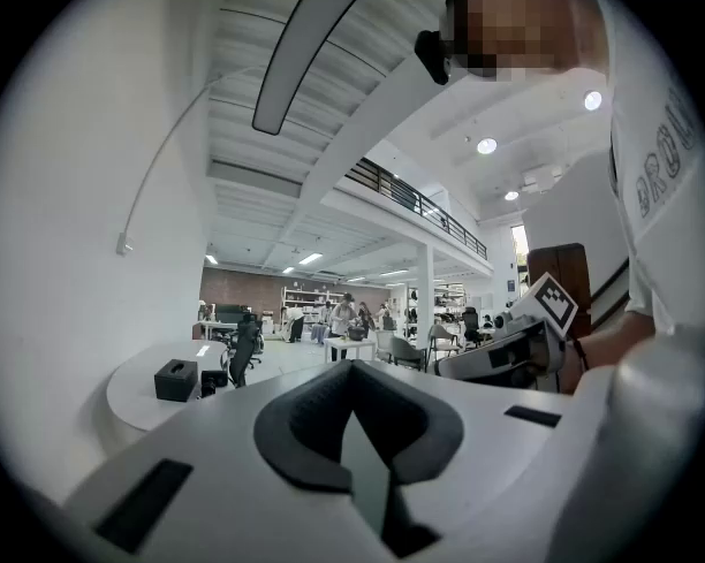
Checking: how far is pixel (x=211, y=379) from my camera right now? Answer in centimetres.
55.7 centimetres.
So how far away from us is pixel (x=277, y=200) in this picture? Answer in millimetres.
2322 millimetres.
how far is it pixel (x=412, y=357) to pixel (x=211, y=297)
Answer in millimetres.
6268 millimetres.
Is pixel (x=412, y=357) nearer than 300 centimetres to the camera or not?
Yes.
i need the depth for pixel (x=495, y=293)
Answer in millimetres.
5861 millimetres.
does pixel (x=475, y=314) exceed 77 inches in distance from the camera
Yes.
